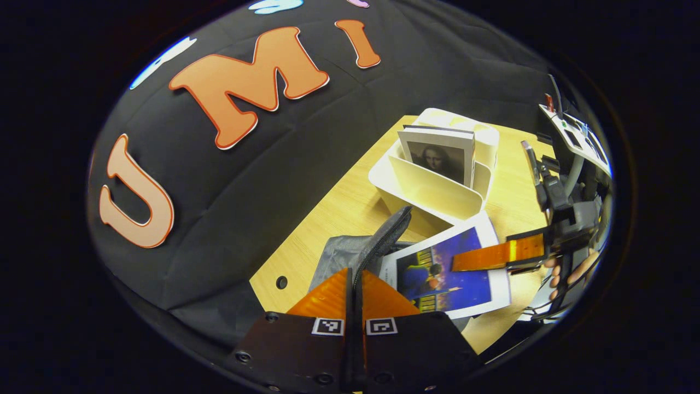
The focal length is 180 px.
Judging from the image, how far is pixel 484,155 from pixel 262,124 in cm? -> 61.9 cm.
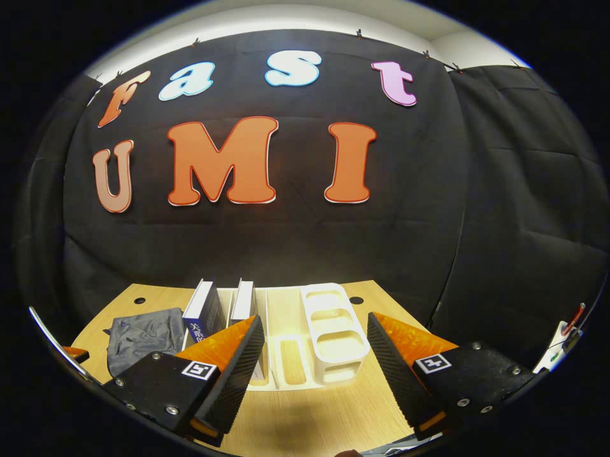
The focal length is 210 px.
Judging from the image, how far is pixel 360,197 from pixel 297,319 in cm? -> 52.6 cm.
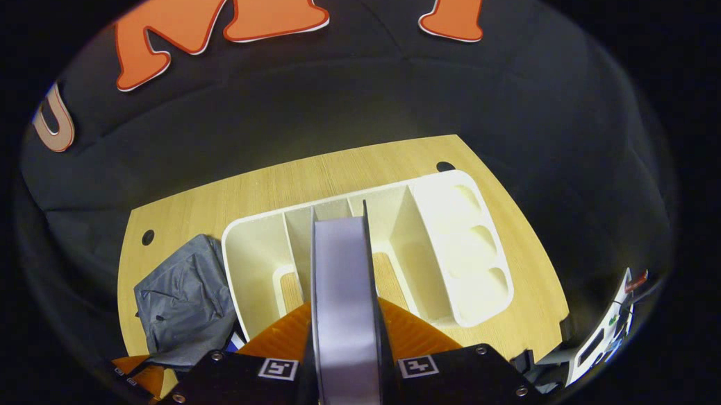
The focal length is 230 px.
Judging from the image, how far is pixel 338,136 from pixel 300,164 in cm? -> 12.8 cm.
